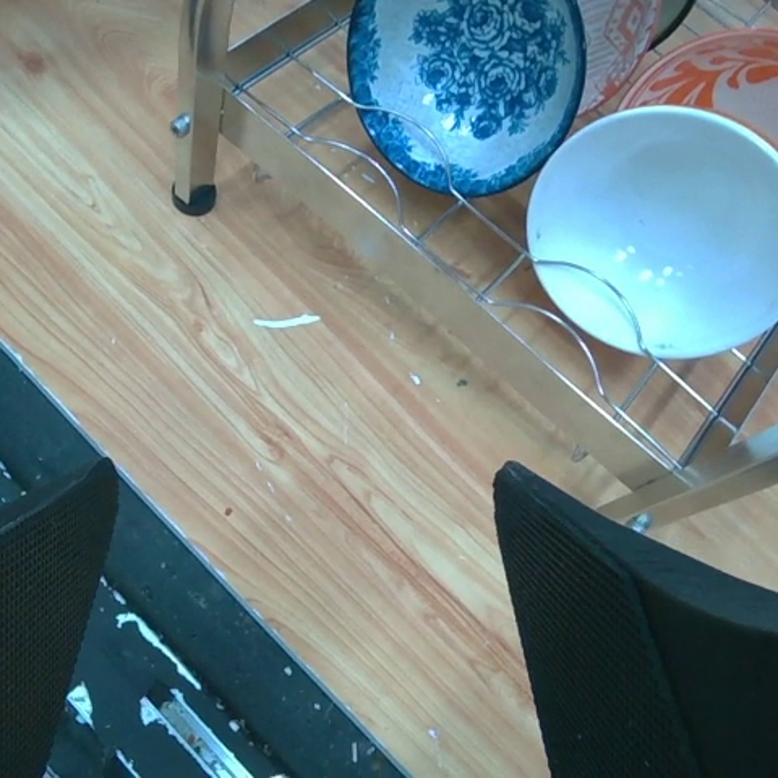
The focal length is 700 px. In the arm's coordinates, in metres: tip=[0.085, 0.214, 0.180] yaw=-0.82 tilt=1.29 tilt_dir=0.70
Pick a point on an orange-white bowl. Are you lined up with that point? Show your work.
Orange-white bowl: at (754, 73)
Where the gripper would land if lowered straight down: (253, 585)
Gap right in the picture: about 0.226 m
Gap up in the picture: about 0.234 m
Picture right, in the arm's axes = (cos(yaw), sin(yaw)) = (cos(-0.82), sin(-0.82)) = (0.682, -0.731)
Picture up, in the arm's axes = (-sin(yaw), cos(yaw)) = (0.731, 0.682)
Move = gap right * picture right + gap up * picture up = 0.226 * (0.682, -0.731) + 0.234 * (0.731, 0.682) = (0.325, -0.006) m
Target = tip + move = (0.085, 0.214) + (0.325, -0.006) = (0.410, 0.208) m
Distance to move = sqrt(0.325^2 + (-0.006)^2) = 0.325 m
Lined up (within 0.02 m)? 0.325 >= 0.02, so no
